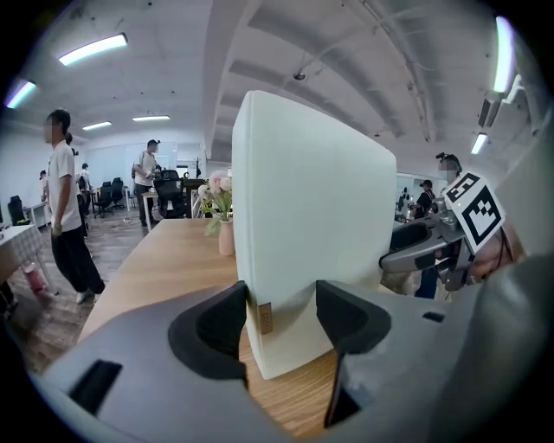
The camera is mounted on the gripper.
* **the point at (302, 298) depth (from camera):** 9.7 cm.
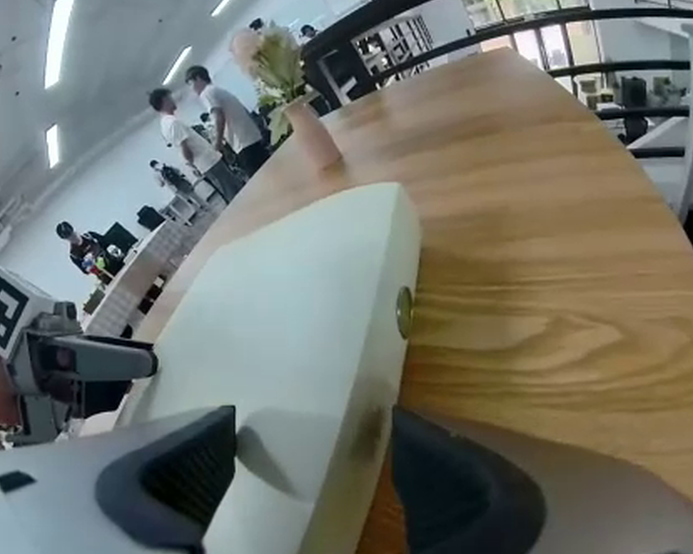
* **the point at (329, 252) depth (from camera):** 15.5 cm.
